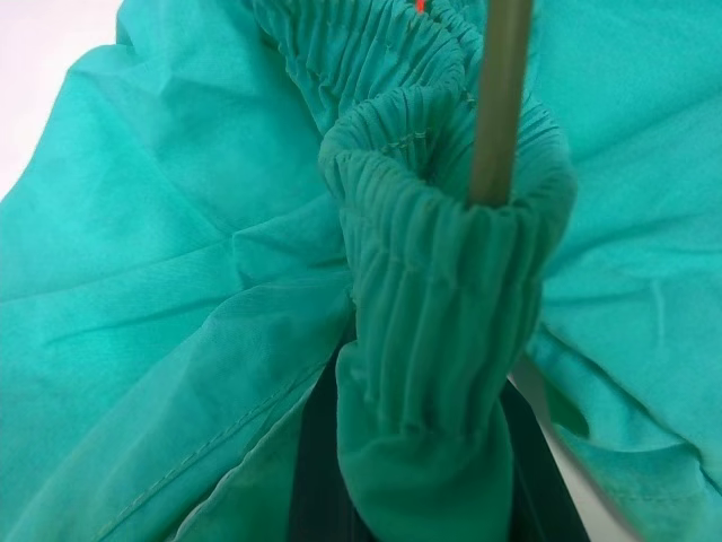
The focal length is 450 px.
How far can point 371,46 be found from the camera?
82 millimetres

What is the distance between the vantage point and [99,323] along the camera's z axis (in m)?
0.11

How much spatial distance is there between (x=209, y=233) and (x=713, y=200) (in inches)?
4.36

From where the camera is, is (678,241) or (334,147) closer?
(334,147)

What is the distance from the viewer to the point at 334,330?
0.09m

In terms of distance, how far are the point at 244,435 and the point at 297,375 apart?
1.5 centimetres

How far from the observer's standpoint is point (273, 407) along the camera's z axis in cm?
8.6

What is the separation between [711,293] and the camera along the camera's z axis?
91mm

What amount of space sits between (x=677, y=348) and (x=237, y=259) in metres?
0.10

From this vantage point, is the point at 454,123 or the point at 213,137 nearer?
the point at 454,123

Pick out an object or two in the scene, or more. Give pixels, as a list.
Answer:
- wire hanger [496, 102]

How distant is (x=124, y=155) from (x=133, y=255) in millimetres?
25

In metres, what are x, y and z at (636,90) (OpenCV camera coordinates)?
(0.060, -0.040, 0.096)

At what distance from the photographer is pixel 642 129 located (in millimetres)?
96

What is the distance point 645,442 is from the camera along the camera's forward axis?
96mm

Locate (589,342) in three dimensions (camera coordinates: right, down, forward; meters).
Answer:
(0.048, 0.015, 0.093)

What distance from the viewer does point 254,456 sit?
2.81 inches
